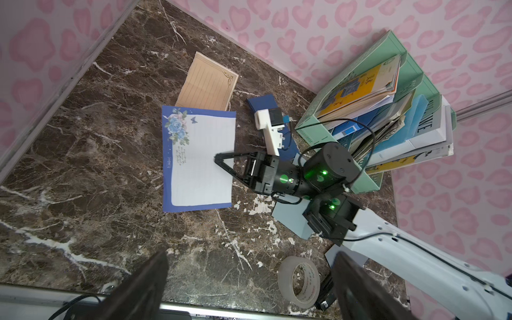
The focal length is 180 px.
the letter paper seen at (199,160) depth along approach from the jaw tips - 221 millimetres
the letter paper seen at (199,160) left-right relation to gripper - Left
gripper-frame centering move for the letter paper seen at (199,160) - Left: 90 millimetres, down: 57 millimetres
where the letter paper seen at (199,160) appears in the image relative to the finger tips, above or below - Above
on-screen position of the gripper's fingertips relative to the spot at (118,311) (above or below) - Above
